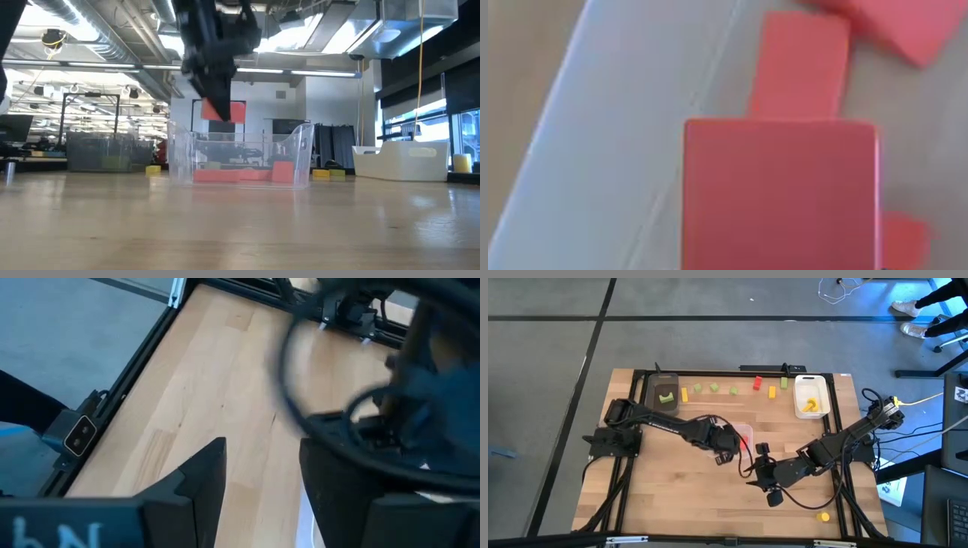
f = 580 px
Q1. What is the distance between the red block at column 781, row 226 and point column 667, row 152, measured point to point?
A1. 0.145 metres.

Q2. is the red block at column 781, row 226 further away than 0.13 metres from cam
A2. No.

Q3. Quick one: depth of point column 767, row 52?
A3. 0.203 metres.

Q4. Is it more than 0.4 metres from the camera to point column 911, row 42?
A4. No.

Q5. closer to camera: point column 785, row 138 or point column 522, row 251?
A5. Point column 785, row 138.

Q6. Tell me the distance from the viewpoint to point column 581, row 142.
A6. 0.233 metres.

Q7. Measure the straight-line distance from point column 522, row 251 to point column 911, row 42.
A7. 0.168 metres.

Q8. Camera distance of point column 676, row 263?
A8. 0.216 metres.

